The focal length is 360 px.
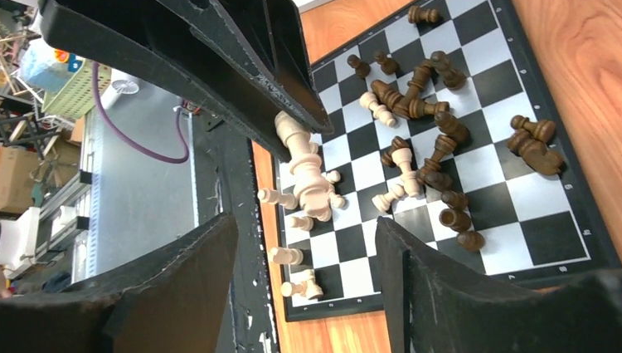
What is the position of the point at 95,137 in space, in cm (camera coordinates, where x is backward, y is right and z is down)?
(-86.9, -52.1, -9.4)

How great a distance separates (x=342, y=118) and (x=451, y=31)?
0.131 m

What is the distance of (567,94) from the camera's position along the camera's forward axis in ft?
0.861

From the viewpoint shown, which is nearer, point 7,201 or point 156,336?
point 156,336

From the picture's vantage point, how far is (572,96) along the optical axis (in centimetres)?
26.0

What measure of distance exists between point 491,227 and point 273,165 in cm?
25.0

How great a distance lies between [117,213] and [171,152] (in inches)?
7.84

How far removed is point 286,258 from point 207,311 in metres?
0.245

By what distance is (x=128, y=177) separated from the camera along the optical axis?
0.706 meters

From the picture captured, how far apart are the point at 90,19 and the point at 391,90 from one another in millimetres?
246

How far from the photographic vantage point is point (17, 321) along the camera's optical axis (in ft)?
0.150

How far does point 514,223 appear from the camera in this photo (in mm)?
253

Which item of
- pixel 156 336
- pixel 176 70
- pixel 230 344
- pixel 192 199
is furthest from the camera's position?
pixel 192 199

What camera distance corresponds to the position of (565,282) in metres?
0.227

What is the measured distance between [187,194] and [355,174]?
1.042ft

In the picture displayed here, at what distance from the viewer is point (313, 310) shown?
348 millimetres

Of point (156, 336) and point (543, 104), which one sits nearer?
point (156, 336)

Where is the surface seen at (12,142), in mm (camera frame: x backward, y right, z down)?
(-3157, -2617, -298)

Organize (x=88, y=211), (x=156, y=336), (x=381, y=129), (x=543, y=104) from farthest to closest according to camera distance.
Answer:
(x=88, y=211), (x=381, y=129), (x=543, y=104), (x=156, y=336)

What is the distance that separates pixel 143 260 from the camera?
95 millimetres

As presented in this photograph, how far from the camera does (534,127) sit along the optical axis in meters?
0.247

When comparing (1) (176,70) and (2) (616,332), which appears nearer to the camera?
(2) (616,332)

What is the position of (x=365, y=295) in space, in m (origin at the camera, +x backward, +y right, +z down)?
(-0.316, 0.049, 0.106)
